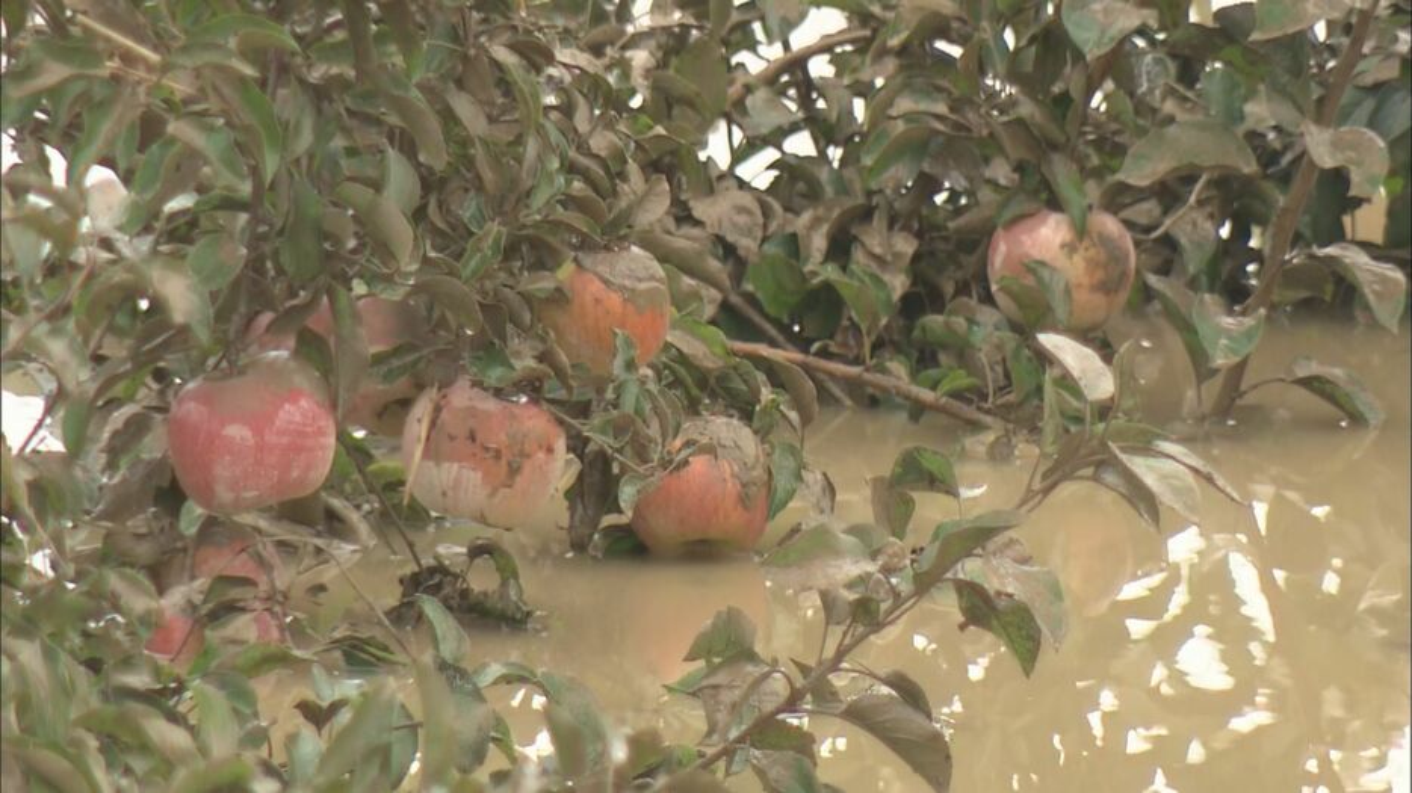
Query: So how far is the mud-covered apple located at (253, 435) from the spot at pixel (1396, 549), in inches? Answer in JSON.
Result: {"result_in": 28.5}
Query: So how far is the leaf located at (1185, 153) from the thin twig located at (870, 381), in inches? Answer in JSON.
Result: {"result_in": 9.3}
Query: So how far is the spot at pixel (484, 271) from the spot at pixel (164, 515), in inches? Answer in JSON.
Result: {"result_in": 7.9}
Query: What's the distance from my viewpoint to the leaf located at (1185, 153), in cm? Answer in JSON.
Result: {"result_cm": 215.7}
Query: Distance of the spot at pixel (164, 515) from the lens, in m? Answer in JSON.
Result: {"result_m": 1.726}
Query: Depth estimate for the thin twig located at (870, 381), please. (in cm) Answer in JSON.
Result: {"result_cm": 215.0}
